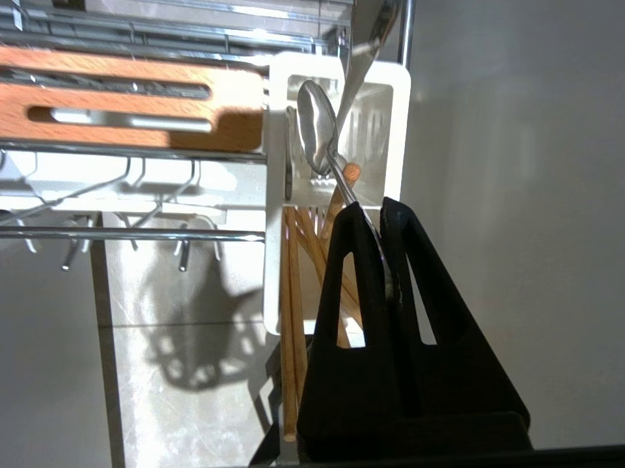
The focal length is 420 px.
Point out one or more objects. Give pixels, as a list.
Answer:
- spoon [316,133]

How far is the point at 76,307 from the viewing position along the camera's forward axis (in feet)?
2.167

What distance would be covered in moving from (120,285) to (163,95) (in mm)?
688

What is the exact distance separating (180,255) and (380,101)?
2.207 feet

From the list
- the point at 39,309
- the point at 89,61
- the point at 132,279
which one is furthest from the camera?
the point at 132,279

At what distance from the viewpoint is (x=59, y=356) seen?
605mm

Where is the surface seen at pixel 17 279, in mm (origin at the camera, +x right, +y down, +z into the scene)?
(-332, 51, 505)

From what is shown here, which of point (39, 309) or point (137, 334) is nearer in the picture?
point (39, 309)

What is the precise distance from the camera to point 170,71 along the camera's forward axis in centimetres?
21.5

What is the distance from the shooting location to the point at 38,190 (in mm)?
562

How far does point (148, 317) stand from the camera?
0.851 m

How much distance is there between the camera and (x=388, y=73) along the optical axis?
22.2 cm

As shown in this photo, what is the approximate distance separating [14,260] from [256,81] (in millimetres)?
429

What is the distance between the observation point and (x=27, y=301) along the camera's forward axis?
52.5cm

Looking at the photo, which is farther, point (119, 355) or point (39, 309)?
point (119, 355)

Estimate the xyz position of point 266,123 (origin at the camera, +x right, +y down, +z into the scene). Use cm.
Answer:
(-2.4, -5.8, 22.5)

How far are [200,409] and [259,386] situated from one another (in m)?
0.131

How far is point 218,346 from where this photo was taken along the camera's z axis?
0.880 meters
